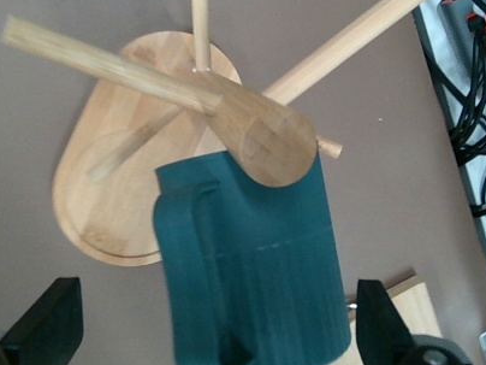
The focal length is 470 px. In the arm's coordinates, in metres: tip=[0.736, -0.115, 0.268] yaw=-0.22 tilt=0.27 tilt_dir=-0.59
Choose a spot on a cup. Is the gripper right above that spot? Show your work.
Cup: at (250, 276)
Where the gripper would land: (210, 282)
Offset right in the picture ≈ 0.016 m
Offset up in the picture ≈ 0.001 m
Picture right, in the arm's axes = (cos(yaw), sin(yaw)) = (cos(-0.22), sin(-0.22)) = (0.976, -0.218)
Picture up, in the arm's axes = (-sin(yaw), cos(yaw)) = (0.218, 0.976)
Move = offset right · picture right + offset up · picture up = 0.016 · (0.976, -0.218) + 0.001 · (0.218, 0.976) = (0.016, -0.003) m
Goal = tip + move = (0.736, -0.115) + (0.016, -0.003) = (0.752, -0.118) m
Length of the move = √(0.016² + (-0.003)²) = 0.016 m
Lined up (within 0.02 m)? 0.016 < 0.02, so yes
